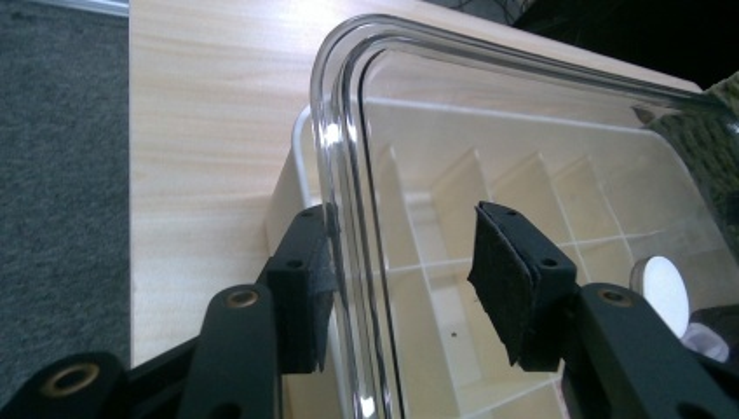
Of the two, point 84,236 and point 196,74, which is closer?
point 196,74

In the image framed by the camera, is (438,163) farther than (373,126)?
Yes

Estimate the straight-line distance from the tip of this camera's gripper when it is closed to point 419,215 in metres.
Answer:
0.13

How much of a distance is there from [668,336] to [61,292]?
851 mm

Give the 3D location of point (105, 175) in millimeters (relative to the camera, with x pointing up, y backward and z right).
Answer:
(68, -755, -533)

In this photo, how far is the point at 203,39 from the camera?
22.2 cm

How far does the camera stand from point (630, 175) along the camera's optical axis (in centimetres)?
25.9

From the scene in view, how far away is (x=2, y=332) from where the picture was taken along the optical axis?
2.000 ft

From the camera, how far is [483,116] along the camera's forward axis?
0.19m

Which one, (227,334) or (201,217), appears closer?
(227,334)

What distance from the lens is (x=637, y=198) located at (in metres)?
0.26

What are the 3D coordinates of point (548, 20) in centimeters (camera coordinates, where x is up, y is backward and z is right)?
(68.8, -136.4, 64.6)

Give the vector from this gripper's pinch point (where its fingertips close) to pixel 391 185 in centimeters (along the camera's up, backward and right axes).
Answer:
(1.9, -6.7, 0.0)

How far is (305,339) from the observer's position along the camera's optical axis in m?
0.08

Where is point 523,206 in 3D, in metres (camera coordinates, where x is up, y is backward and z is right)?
(0.002, -0.245, 0.099)

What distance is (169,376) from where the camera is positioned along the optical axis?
0.06m

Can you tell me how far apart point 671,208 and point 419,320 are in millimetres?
211

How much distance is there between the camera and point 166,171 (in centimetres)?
18.5

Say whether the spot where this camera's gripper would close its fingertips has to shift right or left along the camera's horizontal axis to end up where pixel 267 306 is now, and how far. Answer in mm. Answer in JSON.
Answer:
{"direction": "left", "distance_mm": 28}

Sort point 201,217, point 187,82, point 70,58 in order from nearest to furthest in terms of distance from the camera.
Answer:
point 201,217
point 187,82
point 70,58

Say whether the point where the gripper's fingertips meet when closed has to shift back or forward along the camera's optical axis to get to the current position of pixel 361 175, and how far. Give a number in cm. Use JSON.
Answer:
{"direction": "back", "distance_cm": 2.2}

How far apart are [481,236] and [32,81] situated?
1005mm

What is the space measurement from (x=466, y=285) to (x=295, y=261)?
0.574ft

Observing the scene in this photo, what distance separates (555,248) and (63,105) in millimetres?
981

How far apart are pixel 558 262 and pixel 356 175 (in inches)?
1.88

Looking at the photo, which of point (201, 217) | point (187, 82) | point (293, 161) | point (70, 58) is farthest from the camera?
point (70, 58)

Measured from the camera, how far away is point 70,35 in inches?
32.21
